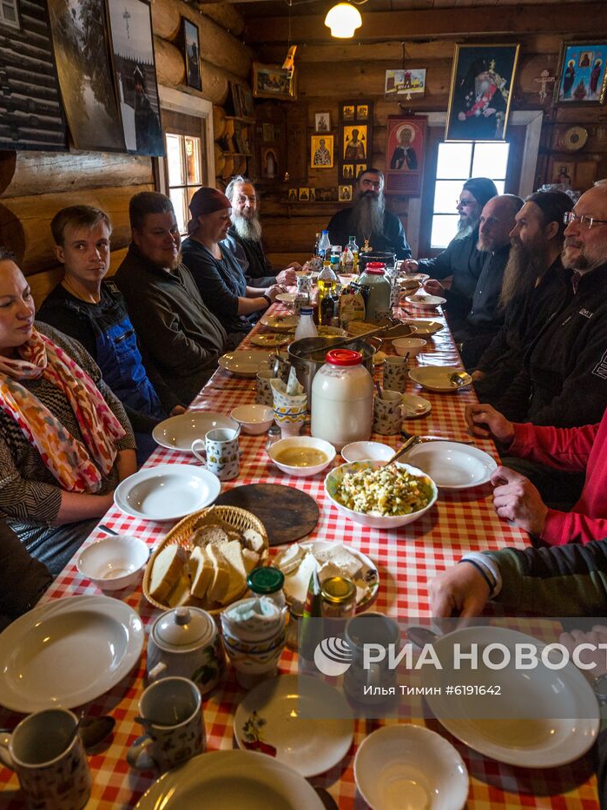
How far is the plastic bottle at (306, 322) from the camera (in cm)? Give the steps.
Edge pixels: (306, 305), (306, 338)
Physical span ~ 14.3 cm
Apparent span = 338 - 305 = 33 px
Focal length ~ 520 px
Distance from the camera = focal length * physical span / apparent span = 520 * 14.3 / 33 = 225.3 cm
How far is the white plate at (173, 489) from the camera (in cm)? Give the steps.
Edge pixels: (113, 496), (221, 489)
Physical span ~ 29.9 cm
Apparent span = sqrt((221 - 113)**2 + (496 - 489)**2) = 108 px
Distance from the camera = focal length * physical span / apparent span = 520 * 29.9 / 108 = 144.0 cm
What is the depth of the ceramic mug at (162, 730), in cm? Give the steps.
Edge pixels: (166, 677), (166, 771)
Physical span ~ 13.5 cm
Apparent span = 771 - 677 = 94 px
Distance from the camera = focal length * physical span / apparent span = 520 * 13.5 / 94 = 74.7 cm
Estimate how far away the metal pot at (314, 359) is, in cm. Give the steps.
Edge pixels: (288, 361), (377, 340)
Physical span ~ 30.1 cm
Apparent span = sqrt((377 - 288)**2 + (361 - 340)**2) = 91 px
Distance from the camera = focal length * physical span / apparent span = 520 * 30.1 / 91 = 172.0 cm
